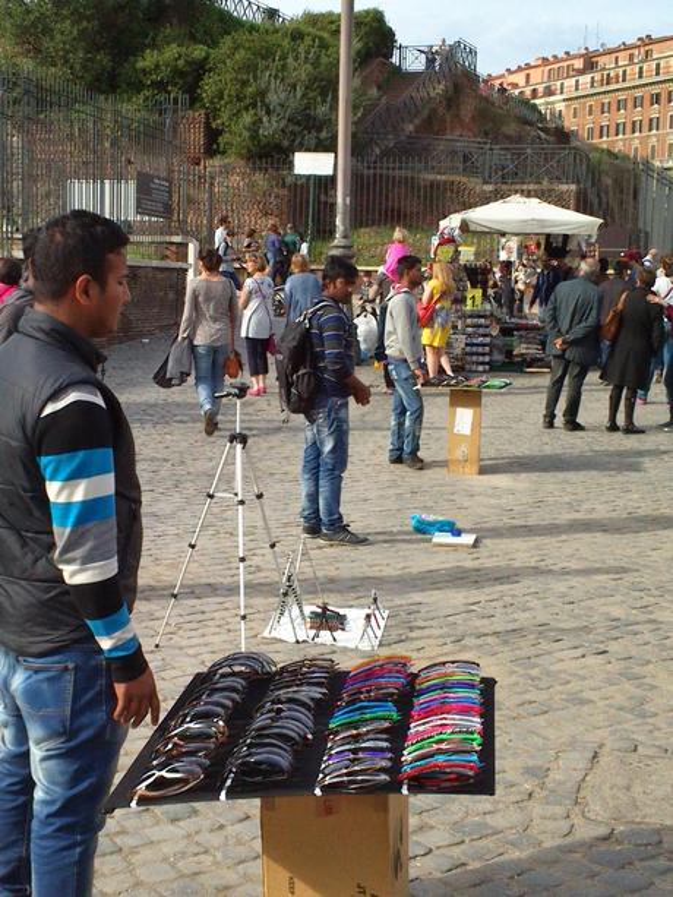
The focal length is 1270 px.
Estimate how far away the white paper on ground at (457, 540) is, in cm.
896.9
